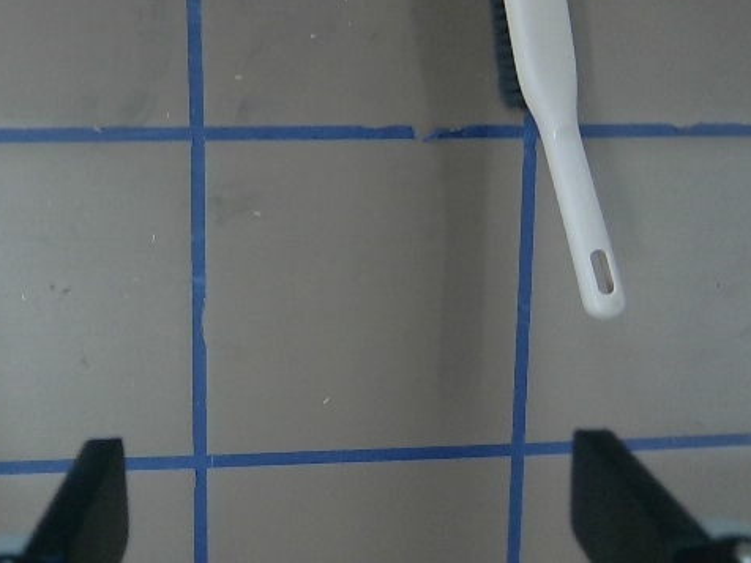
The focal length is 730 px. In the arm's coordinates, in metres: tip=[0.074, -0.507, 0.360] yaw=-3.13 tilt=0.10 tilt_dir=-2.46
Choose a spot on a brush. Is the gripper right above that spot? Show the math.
Brush: pixel (535, 62)
Spot straight below the gripper: (273, 246)
Gap right in the picture: about 0.167 m
Gap up in the picture: about 0.120 m
Picture right, in the arm's axes = (cos(yaw), sin(yaw)) = (cos(-3.13), sin(-3.13)) = (-1.000, -0.012)
Picture up, in the arm's axes = (-sin(yaw), cos(yaw)) = (0.012, -1.000)
Move = gap right * picture right + gap up * picture up = 0.167 * (-1.000, -0.012) + 0.120 * (0.012, -1.000) = (-0.166, -0.122) m
Target = tip + move = (0.074, -0.507) + (-0.166, -0.122) = (-0.092, -0.629) m
Distance to move = sqrt((-0.166)^2 + (-0.122)^2) = 0.206 m
Lined up (within 0.02 m)? 0.206 >= 0.02, so no
